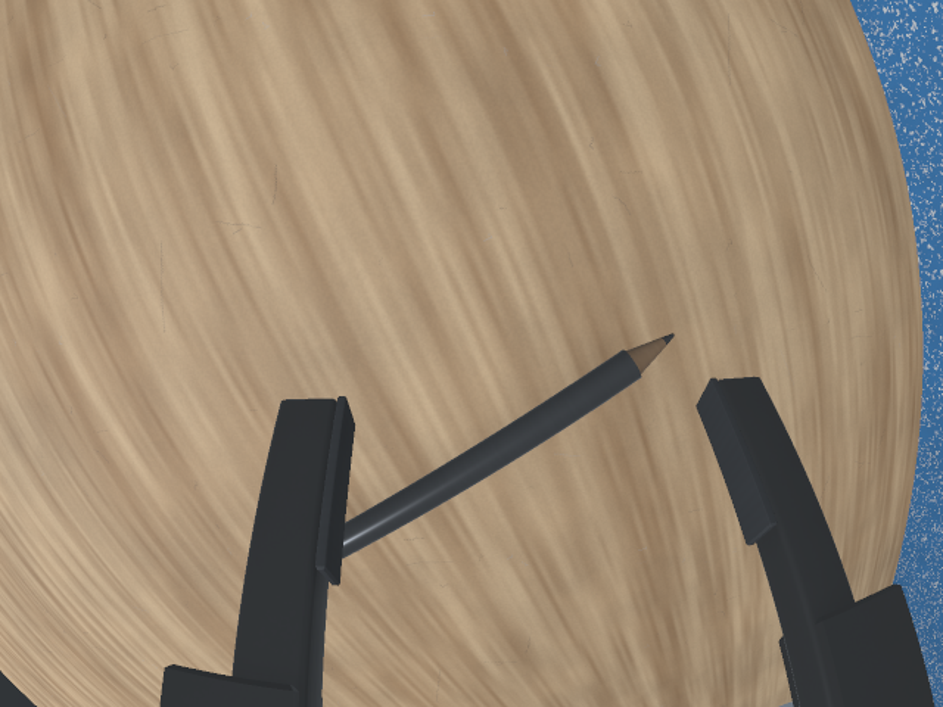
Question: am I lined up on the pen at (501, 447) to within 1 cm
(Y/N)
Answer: N

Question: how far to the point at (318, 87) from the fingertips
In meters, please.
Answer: I estimate 0.093 m.

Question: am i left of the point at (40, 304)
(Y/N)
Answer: N

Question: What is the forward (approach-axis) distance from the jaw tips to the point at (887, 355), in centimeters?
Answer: 2.6 cm in the pointing direction.

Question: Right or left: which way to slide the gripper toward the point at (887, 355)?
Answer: Right for the point at (887, 355).

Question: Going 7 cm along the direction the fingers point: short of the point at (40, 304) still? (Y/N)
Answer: N

